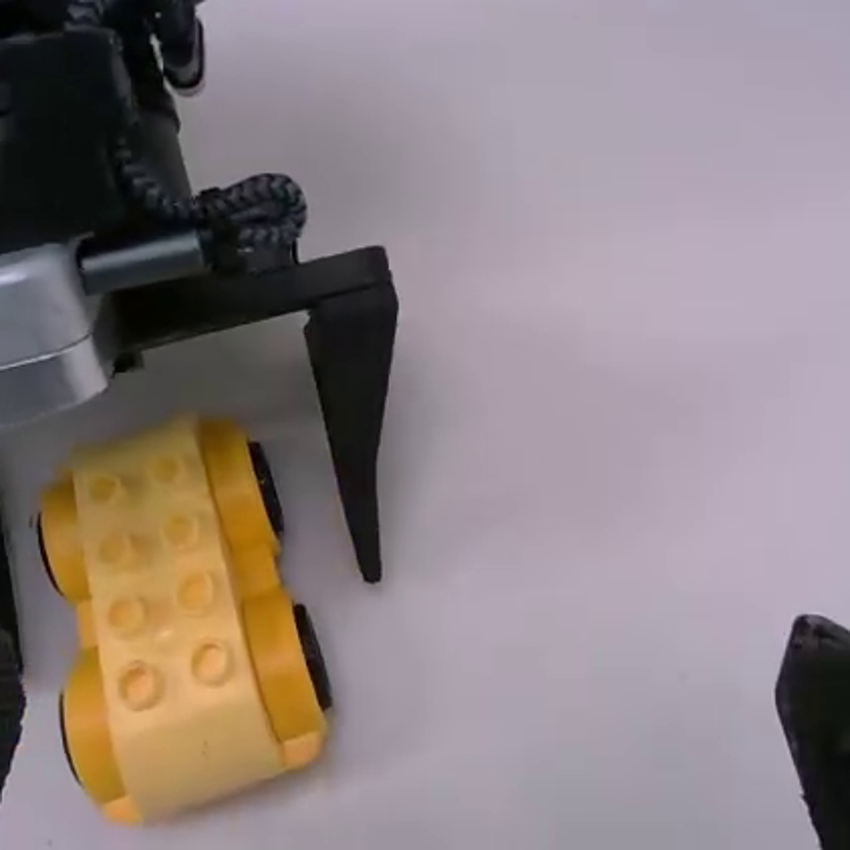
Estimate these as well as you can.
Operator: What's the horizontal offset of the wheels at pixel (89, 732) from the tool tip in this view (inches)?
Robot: left: 2.7 inches
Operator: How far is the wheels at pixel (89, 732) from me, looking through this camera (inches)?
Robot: 6.9 inches
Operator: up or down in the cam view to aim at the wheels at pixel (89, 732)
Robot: down
